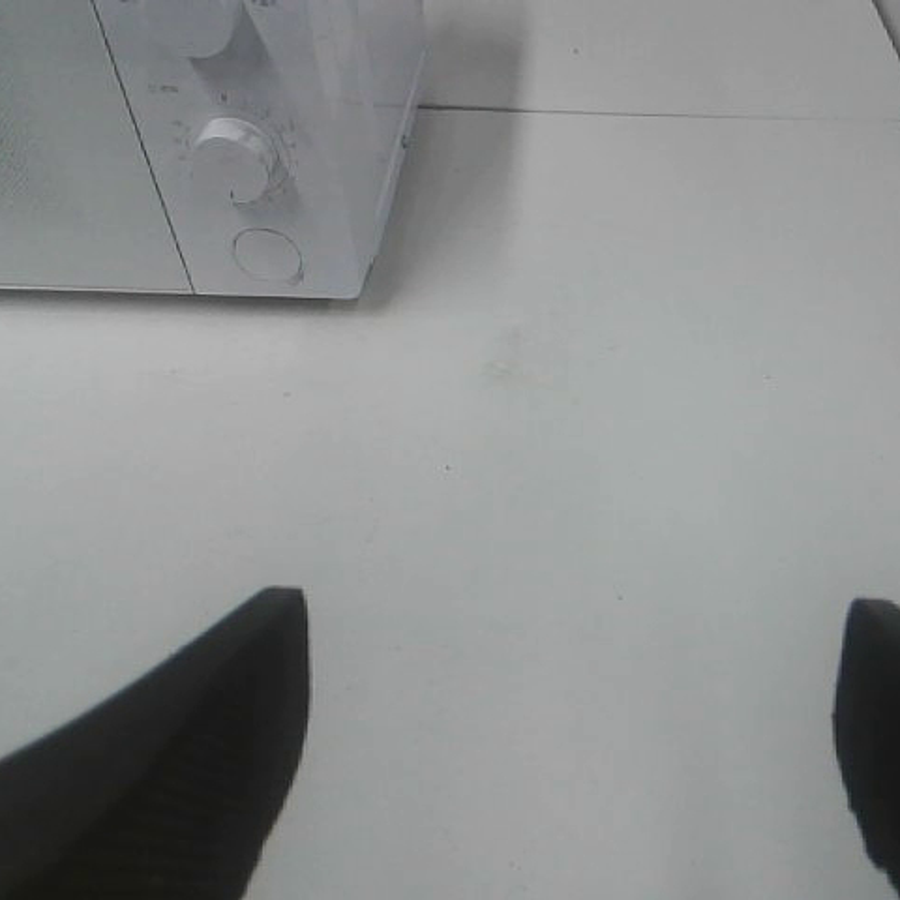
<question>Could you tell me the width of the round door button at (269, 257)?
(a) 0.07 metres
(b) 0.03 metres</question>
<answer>(b) 0.03 metres</answer>
